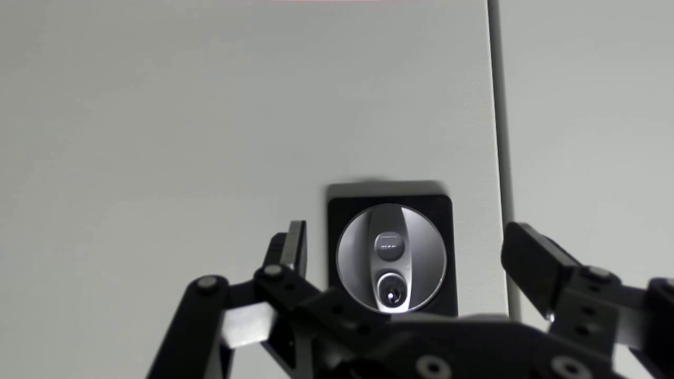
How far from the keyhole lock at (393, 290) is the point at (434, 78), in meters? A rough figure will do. 0.15 m.
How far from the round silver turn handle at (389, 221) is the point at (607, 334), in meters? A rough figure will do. 0.16 m.
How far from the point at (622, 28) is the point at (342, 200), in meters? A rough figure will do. 0.22 m.
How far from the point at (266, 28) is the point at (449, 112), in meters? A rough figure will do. 0.15 m.
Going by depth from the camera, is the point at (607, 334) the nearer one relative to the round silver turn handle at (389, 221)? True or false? True.
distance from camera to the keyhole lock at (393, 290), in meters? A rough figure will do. 0.23 m.
